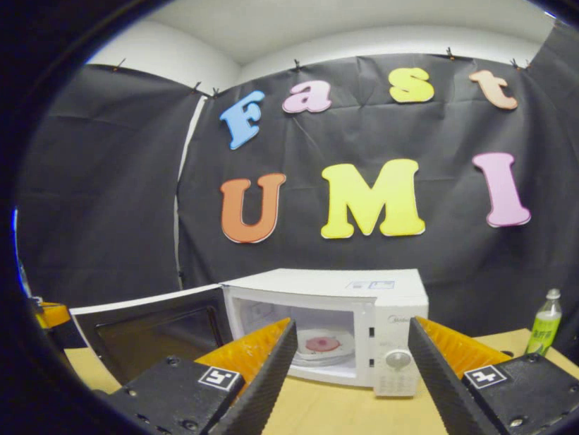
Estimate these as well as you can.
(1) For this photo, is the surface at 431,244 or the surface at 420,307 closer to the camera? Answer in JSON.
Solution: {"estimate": "surface at 420,307"}
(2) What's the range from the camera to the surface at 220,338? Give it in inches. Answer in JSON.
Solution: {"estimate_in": 17.8}
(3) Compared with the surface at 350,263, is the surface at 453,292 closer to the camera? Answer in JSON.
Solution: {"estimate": true}
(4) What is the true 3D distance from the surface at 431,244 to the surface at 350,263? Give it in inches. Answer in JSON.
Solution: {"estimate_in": 10.9}
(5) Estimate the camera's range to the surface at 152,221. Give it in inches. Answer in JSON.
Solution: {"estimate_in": 39.8}
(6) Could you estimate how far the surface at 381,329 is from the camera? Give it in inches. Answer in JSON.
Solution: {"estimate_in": 11.3}
